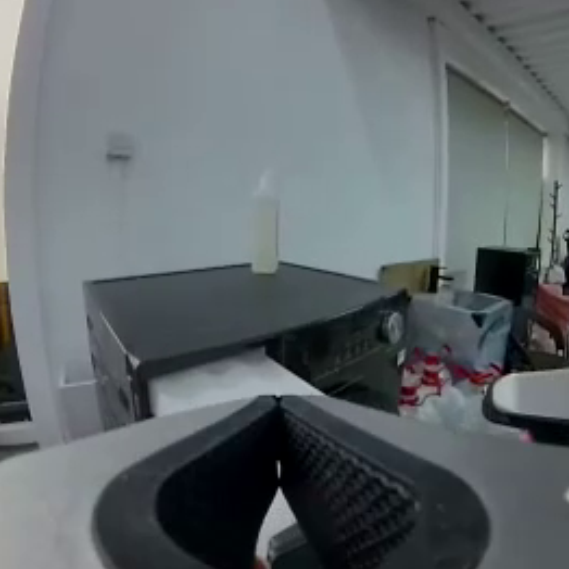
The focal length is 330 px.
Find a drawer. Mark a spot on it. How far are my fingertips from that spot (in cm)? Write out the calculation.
Where the fingertips would meet: at (305, 394), depth ≈ 11.0 cm
Drawer: at (211, 387), depth ≈ 37.1 cm
Ahead = object depth - fingertip depth = 37.1 - 11.0 = 26.1 cm
Right of the fingertips ≈ -9.3 cm
Down from the fingertips ≈ 12.0 cm
Straight-line distance = √(ahead² + right² + down²) = √(26.1² + (-9.3)² + 12.0²) = 30.2 cm
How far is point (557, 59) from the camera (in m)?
2.498
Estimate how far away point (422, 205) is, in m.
1.947
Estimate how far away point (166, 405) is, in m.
0.341
